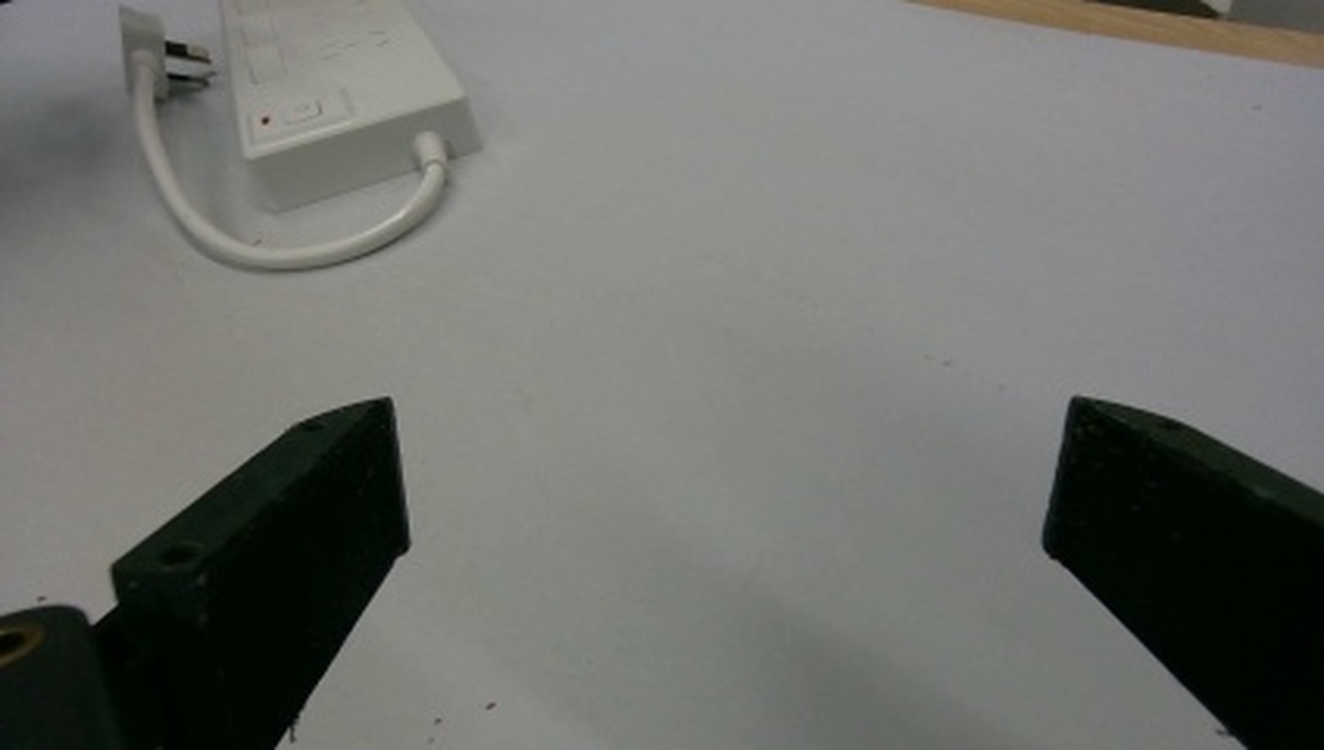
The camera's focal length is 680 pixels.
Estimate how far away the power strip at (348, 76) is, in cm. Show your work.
Actual size ~ 8.2 cm
Edge pixels: (237, 111), (434, 50)
Apparent size = sqrt((434 - 237)**2 + (111 - 50)**2) = 206 px
Distance = focal length * actual size / apparent size = 680 * 8.2 / 206 = 27.1 cm
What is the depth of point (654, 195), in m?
0.250
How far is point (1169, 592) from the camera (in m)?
0.074
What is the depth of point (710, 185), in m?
0.252
